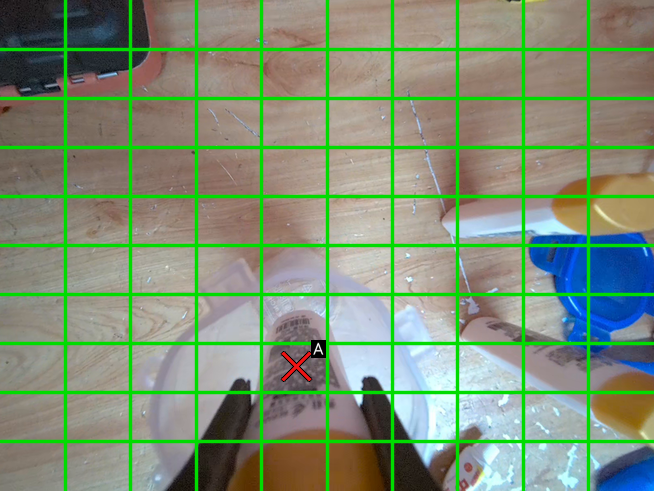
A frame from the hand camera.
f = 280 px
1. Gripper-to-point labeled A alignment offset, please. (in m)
Left: 0.004 m, then up: 0.014 m.
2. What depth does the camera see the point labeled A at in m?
Around 0.088 m.
